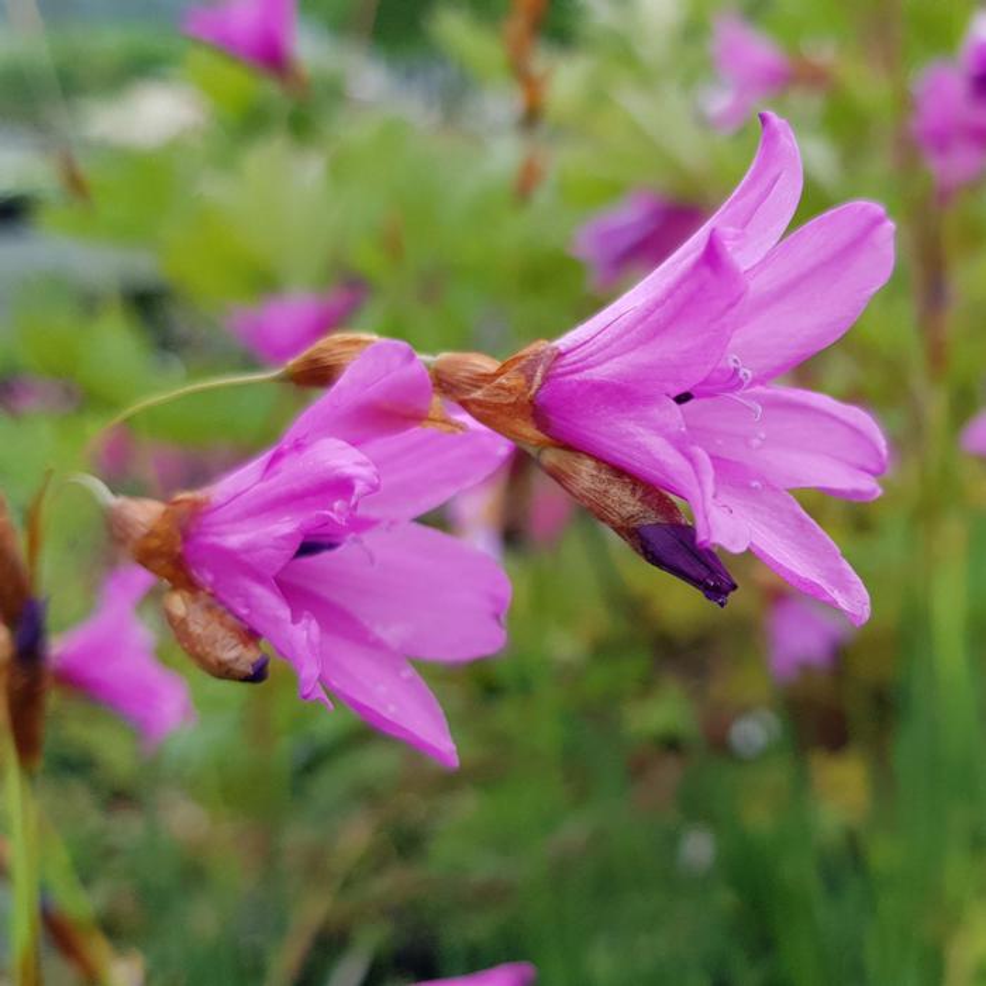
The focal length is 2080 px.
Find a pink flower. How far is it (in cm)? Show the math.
Location: (724, 372)
Endpoints: (720, 600), (766, 114)
Size in pixels = sqrt((766 - 720)**2 + (600 - 114)**2) = 488 px
True size ~ 3.9 cm
Distance = focal length * true size / size in pixels = 2080 * 3.9 / 488 = 16.6 cm
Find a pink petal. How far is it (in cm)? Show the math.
Location: (733, 220)
Endpoints: (561, 347), (800, 158)
Size in pixels = sqrt((800 - 561)**2 + (347 - 158)**2) = 305 px
True size ~ 2.4 cm
Distance = focal length * true size / size in pixels = 2080 * 2.4 / 305 = 16.4 cm
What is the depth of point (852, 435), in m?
0.172
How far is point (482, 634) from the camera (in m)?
0.181
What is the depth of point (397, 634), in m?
0.177
